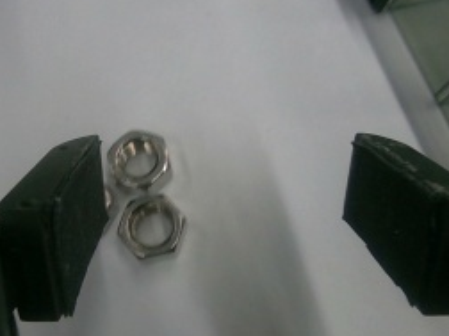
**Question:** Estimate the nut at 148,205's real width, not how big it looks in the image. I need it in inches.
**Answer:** 0.9 inches

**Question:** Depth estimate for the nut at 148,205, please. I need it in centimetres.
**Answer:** 13.5 centimetres

